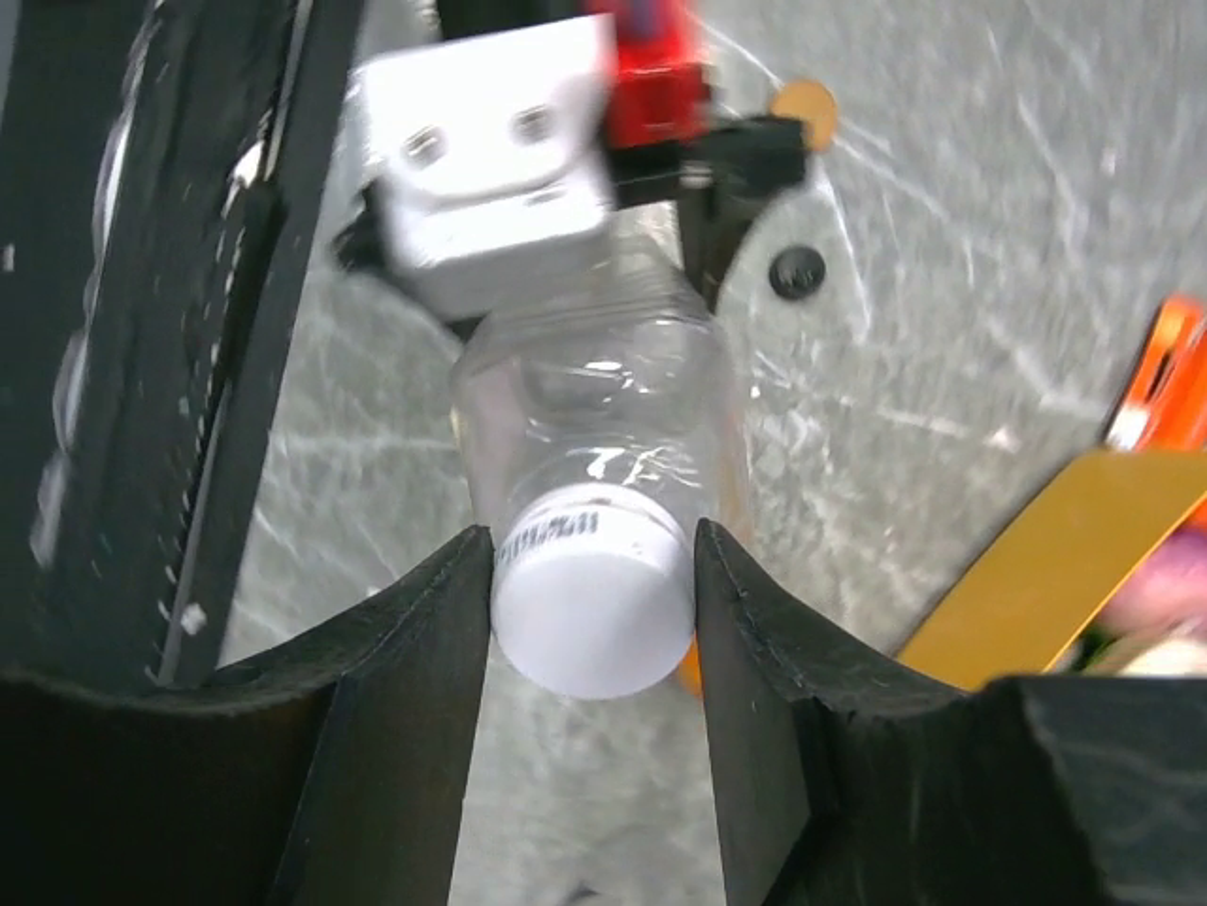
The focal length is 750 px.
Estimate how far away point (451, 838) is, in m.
0.114
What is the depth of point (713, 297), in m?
0.270
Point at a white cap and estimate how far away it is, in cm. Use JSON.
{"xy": [593, 603], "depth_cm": 13.8}
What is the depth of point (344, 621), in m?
0.094
